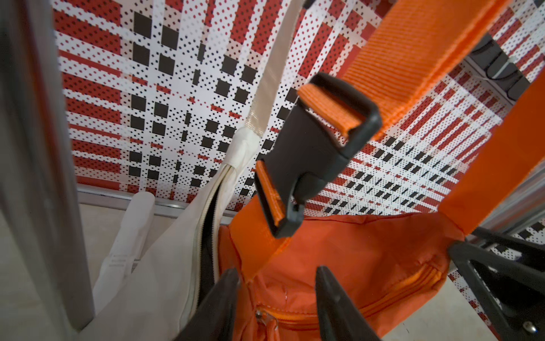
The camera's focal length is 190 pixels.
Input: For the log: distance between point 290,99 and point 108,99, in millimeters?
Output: It comes to 279 millimeters.
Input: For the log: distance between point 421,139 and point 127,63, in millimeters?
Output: It comes to 569 millimeters.
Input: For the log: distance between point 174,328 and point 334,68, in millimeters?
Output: It comes to 355 millimeters.
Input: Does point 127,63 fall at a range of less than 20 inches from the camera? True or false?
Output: True.
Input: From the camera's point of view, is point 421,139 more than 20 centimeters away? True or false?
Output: True.
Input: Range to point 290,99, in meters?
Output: About 0.333 meters from the camera.
